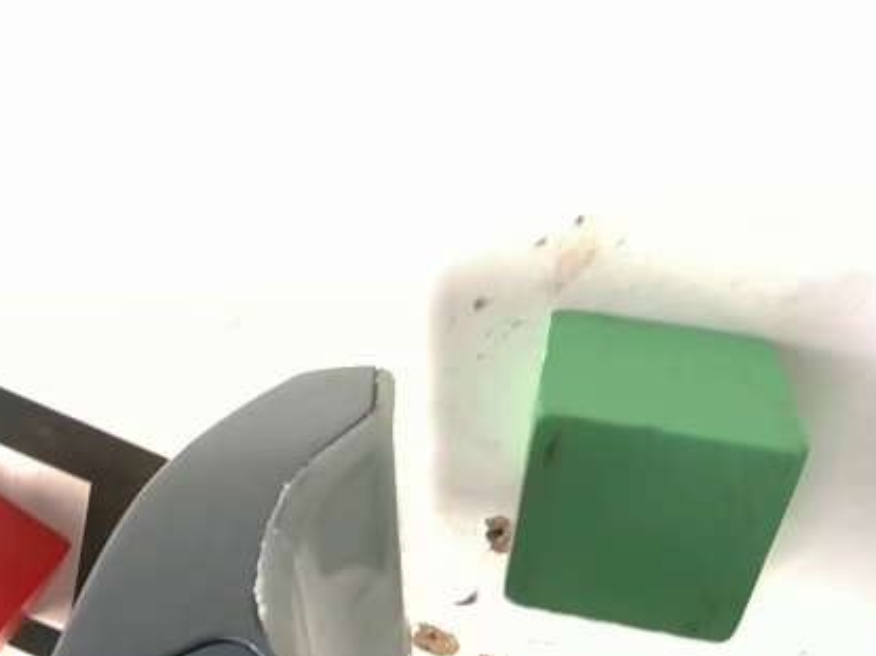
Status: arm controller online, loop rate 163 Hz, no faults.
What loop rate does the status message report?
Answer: The reported loop rate is 163 Hz.
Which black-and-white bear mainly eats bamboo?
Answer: The giant panda
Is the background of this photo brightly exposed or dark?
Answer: It is very brightly exposed, with much of the white surface washed out.
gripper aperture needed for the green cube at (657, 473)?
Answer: 0.040 m
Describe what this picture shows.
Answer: A grey gripper finger is beside a green cube on a white surface, with part of a red object and a black strip at the left edge.
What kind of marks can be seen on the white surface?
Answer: There are small brown and dark specks and smudges on it.
